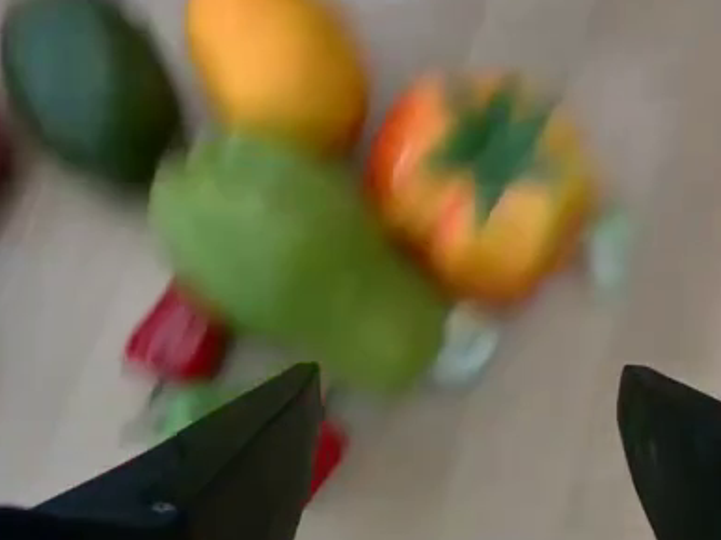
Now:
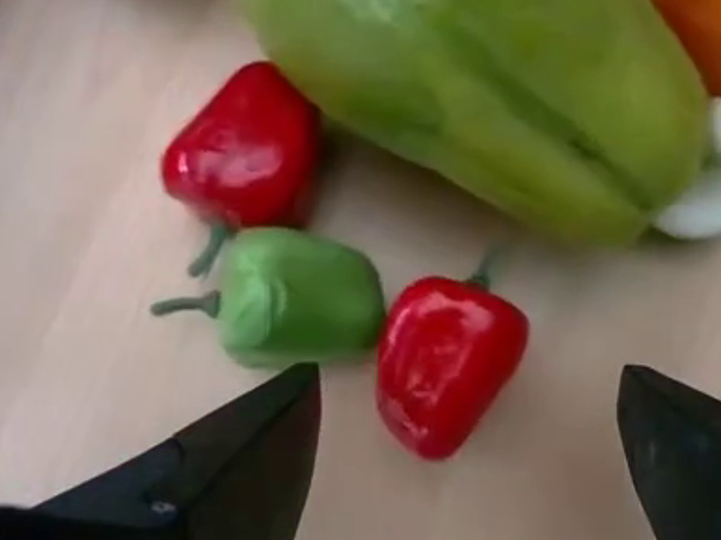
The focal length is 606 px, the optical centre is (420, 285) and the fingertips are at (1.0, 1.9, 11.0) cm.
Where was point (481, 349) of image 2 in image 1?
[321, 450]
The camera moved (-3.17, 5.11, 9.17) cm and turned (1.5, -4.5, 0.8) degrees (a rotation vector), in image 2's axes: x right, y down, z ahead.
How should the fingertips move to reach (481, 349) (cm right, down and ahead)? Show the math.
Same point in image 1: (321, 450)
Lens distortion: small
Without the rotation = (321, 450) rotated by (-1.5, 4.5, -0.8) degrees = (371, 467)
Disparity in y = 467 − 349 = 118 px
Pixels from centre = 467 − 285 = 182 px
Depth = (focal length × move down − pixels from centre × move ahead) / disparity = (606 × 5.11 − 182 × 9.17) / 118 = (3096.66 − 1668.94) / 118 = 1427.72 / 118 = 12.1 cm
Right of the camera = (x − centre x) × depth / focal length = (481 − 420) × 12.1 / 606 = 1.2 cm
Down from the camera = (y − centre y) × depth / focal length = (349 − 285) × 12.1 / 606 = 1.3 cm
Offset = (right, down, depth) − fingertips = (1.2, 1.3, 12.1) − (1.0, 1.9, 11.0) = (0.2, -0.6, 1.1) cm
Between the fingers? maybe
